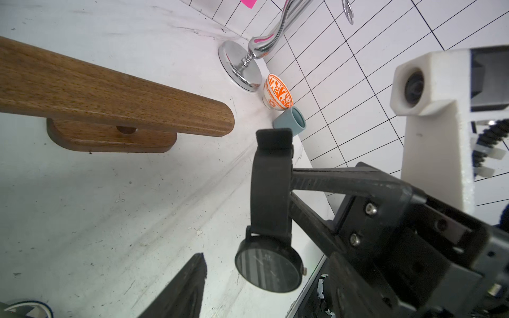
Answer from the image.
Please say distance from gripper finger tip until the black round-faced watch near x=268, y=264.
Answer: 1.7 cm.
